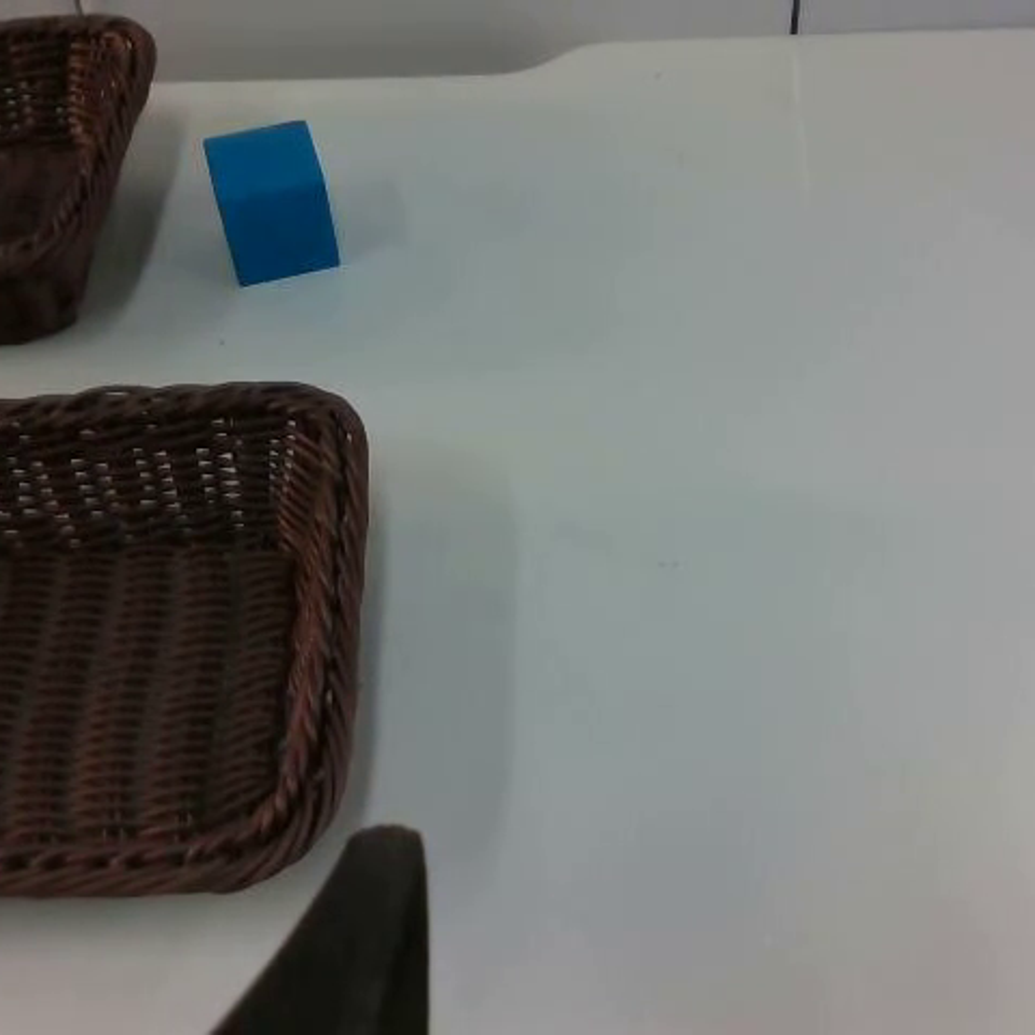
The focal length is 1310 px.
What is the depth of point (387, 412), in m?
0.558
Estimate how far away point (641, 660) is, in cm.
46.6
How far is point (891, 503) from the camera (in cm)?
50.4
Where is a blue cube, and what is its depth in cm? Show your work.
Position in the image: (266, 171)
Edge pixels: (257, 130), (288, 275)
Span in the image = √((288 - 257)² + (275 - 130)²) = 148 px
Real span ≈ 6.6 cm
Distance from the camera = focal length · real span / span in the image = 1310 · 6.6 / 148 = 58.4 cm
